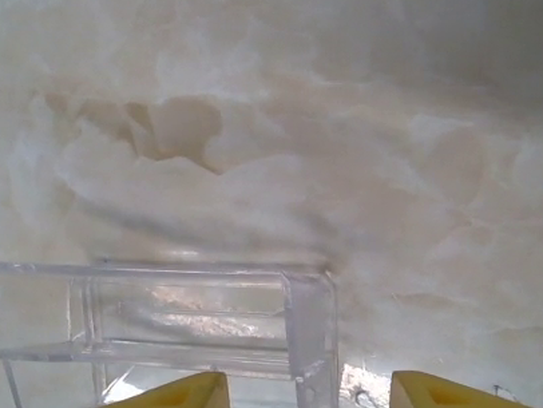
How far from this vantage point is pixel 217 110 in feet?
0.656

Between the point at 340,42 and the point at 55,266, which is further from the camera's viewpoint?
the point at 55,266

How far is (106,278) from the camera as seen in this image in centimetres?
22.5

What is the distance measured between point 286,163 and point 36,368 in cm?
14.9

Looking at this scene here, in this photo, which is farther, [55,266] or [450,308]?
[55,266]

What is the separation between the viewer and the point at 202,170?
8.10 inches

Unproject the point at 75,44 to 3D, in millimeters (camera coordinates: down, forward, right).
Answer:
(-63, 211, -77)

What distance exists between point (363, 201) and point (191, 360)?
98 mm

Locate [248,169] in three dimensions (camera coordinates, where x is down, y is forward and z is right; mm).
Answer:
(-13, 201, -9)

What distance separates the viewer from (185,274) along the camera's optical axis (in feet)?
0.704

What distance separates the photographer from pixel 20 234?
233 millimetres

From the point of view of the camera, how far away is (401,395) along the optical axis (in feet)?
0.268

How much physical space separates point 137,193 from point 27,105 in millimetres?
59

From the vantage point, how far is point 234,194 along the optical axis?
0.204 metres

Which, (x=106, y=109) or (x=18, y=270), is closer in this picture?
(x=106, y=109)

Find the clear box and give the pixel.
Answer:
(146,332)

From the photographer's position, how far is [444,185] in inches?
7.18

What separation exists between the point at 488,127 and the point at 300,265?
85 mm
